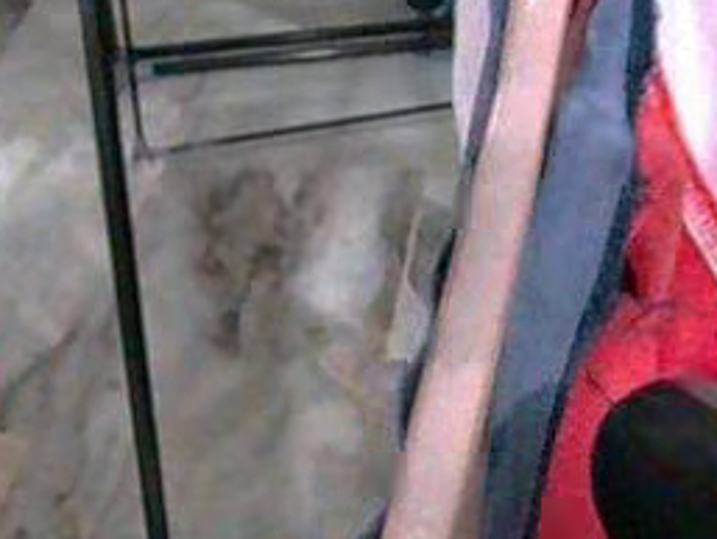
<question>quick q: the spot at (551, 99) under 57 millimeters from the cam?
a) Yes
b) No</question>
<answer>b</answer>
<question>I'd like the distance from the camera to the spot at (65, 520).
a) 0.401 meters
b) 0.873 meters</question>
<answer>b</answer>
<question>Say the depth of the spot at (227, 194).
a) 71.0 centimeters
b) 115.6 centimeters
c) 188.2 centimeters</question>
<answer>b</answer>
